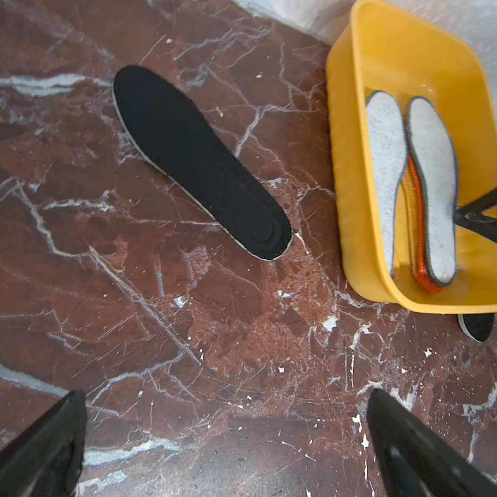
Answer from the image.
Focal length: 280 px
If a detector's box slid from the orange insole near (x=416, y=224) onto the black insole near (x=197, y=163) by mistake, did it slide left or right?
Left.
If the photo were cut along a vertical line running between the orange insole near (x=416, y=224) and the black insole near (x=197, y=163), which piece would hold the orange insole near (x=416, y=224), the left or right one?
Right.
